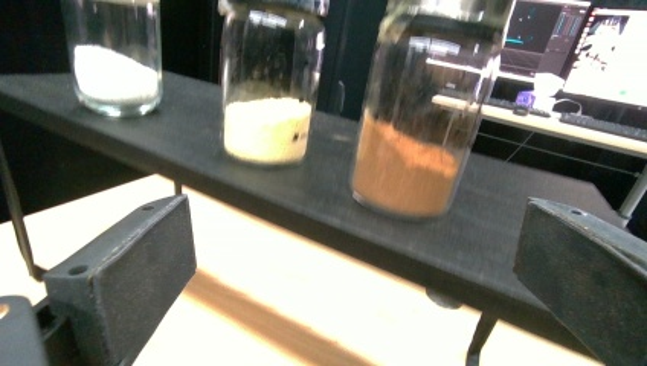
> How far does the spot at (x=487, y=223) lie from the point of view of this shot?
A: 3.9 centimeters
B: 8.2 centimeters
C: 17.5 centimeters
C
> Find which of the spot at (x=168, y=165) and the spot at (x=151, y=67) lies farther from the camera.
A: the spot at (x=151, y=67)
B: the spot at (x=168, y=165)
A
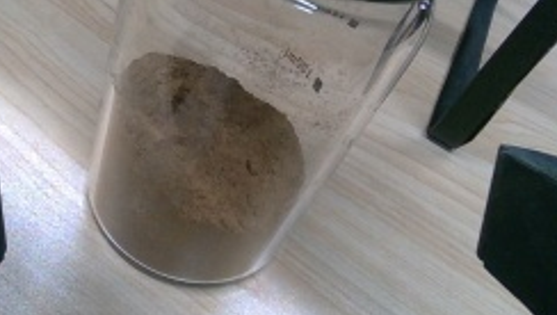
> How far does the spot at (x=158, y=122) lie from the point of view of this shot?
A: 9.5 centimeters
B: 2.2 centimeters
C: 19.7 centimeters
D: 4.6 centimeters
A
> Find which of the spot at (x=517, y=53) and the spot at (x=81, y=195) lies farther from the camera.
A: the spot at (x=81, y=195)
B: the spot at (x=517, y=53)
B
